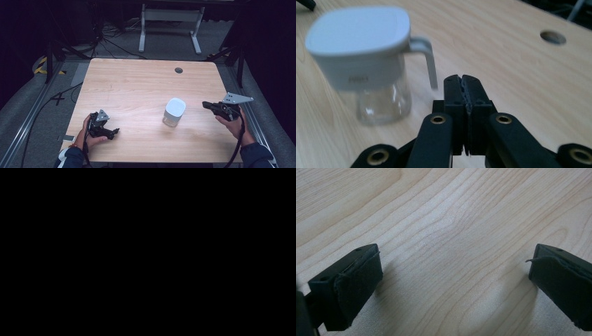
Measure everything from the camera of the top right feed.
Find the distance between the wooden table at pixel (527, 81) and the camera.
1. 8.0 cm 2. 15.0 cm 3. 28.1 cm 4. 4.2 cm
3
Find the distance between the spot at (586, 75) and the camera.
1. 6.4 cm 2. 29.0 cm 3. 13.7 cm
2
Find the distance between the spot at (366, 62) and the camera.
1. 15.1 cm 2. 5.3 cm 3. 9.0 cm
1
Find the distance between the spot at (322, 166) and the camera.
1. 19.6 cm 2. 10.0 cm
1
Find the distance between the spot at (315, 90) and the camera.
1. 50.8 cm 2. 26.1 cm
2
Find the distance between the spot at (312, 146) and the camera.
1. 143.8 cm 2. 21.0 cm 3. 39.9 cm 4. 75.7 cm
2
